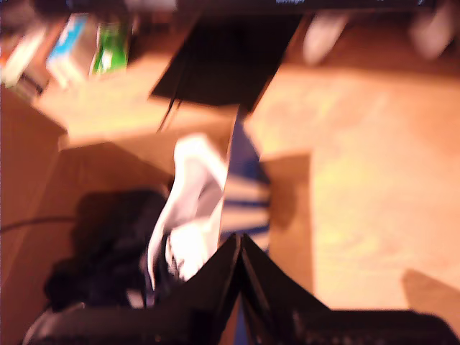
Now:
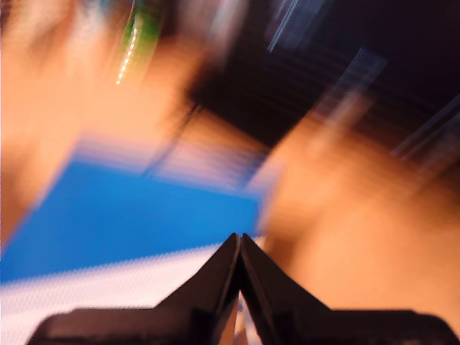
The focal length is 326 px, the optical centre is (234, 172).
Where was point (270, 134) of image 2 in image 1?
[260, 82]
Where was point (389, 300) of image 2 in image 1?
[429, 203]
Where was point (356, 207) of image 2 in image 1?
[368, 121]
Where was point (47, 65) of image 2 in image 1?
[46, 99]
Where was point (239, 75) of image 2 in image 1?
[216, 38]
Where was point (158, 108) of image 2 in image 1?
[149, 99]
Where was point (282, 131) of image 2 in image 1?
[272, 75]
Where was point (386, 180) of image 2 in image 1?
[394, 82]
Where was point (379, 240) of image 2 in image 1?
[402, 146]
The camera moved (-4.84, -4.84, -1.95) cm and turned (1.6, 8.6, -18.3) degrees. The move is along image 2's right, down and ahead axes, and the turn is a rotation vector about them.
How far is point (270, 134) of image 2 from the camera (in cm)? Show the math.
Match in image 1: (260, 82)
Lens distortion: small
Without the rotation = (260, 82) rotated by (-1.6, -8.6, 18.3) degrees = (237, 97)
Shift in y = 97 - 134 = -37 px
Pixels from centre = 97 - 172 = -75 px
Depth = (focal length × move down - pixels from centre × move ahead) / shift = (326 × (-4.84) - (-75) × (-1.95)) / (-37) = (-1577.84 - 146.25) / (-37) = -1724.09 / (-37) = 46.6 cm
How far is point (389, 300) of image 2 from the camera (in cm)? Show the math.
Match in image 1: (429, 203)
Lens distortion: small
Without the rotation = (429, 203) rotated by (-1.6, -8.6, 18.3) degrees = (350, 258)
Shift in y = 258 - 300 = -42 px
Pixels from centre = 258 - 172 = 86 px
Depth = (focal length × move down - pixels from centre × move ahead) / shift = (326 × (-4.84) - 86 × (-1.95)) / (-42) = (-1577.84 - (-167.7)) / (-42) = -1410.14 / (-42) = 33.6 cm
